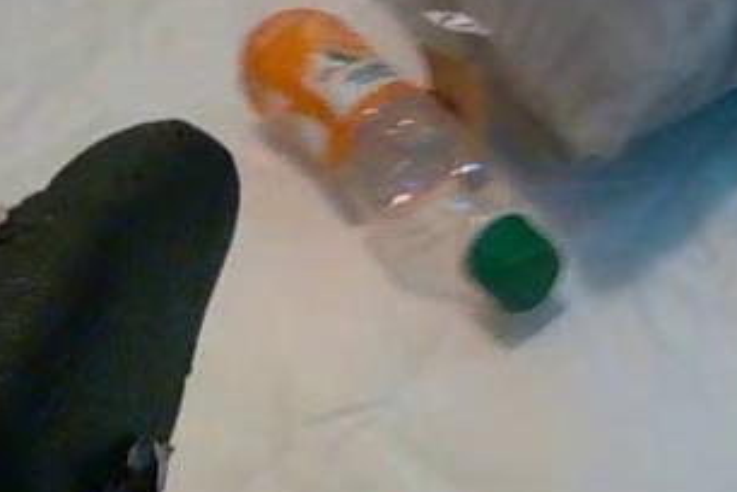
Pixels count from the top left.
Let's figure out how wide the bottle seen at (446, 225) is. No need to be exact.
around 6 centimetres

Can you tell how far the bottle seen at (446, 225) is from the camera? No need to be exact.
around 39 centimetres

